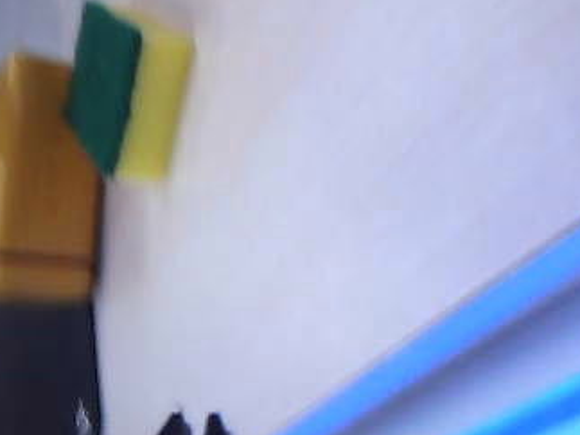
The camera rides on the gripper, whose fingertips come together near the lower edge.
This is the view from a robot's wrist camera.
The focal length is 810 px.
I need to line up with the sponge located at 128,96. How far sideways? Measure in millimetres. A rough figure will do. Tell me briefly. Answer: Around 61 mm left.
find the forward offset of the sponge located at 128,96 from the fingertips along the tool axis
Measure in millimetres. A rough figure will do. Tell me briefly. Answer: 259 mm or so.
